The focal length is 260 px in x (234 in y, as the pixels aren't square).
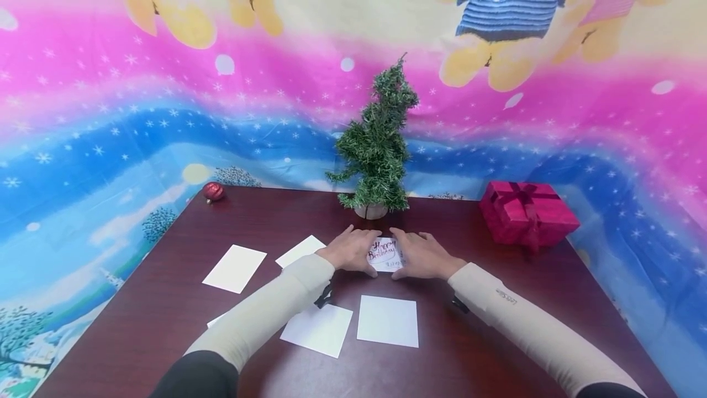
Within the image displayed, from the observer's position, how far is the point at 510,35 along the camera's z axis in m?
0.43

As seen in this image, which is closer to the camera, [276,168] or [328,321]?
[328,321]

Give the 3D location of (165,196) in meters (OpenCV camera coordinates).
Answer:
(-0.454, -0.007, 0.642)

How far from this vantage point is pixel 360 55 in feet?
1.68

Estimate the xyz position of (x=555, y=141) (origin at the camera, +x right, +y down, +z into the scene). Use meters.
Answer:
(0.476, -0.147, 0.599)

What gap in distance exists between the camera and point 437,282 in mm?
554

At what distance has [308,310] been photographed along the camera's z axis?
500mm

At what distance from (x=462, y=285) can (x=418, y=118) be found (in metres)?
0.39

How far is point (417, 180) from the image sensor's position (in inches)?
29.14

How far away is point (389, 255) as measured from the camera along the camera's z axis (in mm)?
578

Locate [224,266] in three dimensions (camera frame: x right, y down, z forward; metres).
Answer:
(-0.271, 0.162, 0.562)

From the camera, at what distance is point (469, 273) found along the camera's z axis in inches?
16.93

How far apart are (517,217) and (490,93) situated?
0.993ft

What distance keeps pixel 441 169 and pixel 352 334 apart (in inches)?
19.60

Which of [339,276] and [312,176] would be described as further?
[312,176]

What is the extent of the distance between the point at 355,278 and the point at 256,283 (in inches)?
8.13

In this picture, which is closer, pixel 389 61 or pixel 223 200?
pixel 389 61

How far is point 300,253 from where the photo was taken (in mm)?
597

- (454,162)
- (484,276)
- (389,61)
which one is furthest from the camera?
(454,162)

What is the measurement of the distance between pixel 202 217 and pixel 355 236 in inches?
17.05

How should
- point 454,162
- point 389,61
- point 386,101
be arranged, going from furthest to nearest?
point 454,162, point 389,61, point 386,101

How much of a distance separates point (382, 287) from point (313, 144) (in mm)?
423

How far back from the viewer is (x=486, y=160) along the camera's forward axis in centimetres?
68.1
